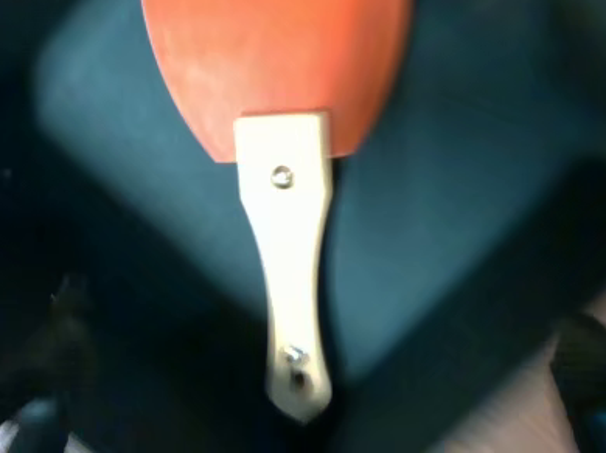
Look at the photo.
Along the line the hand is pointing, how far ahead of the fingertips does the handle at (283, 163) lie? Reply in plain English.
For the fingertips to be even with the handle at (283, 163), the arm must advance 10.3 cm.

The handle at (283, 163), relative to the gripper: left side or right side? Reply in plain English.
Measured against the claw, the handle at (283, 163) lies left.

